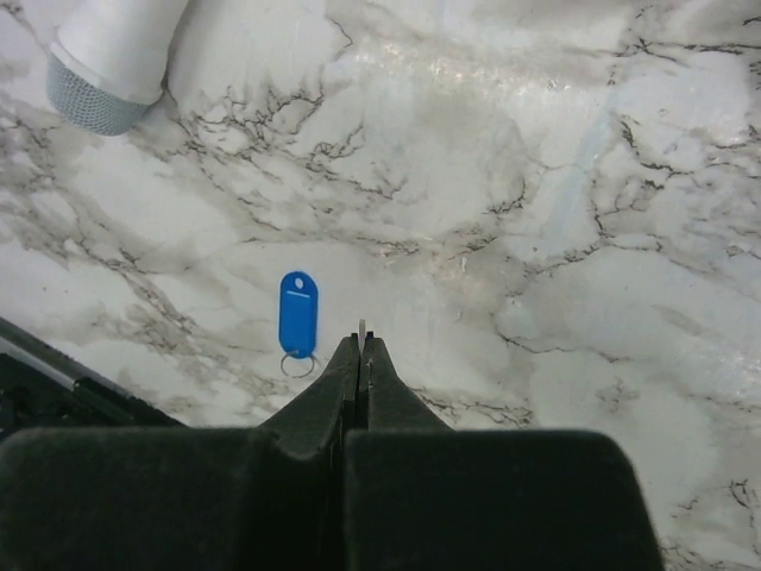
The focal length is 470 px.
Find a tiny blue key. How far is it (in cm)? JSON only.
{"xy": [297, 336], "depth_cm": 25.6}
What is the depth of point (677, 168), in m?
0.171
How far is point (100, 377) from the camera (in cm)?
33.9
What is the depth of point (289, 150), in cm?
23.1
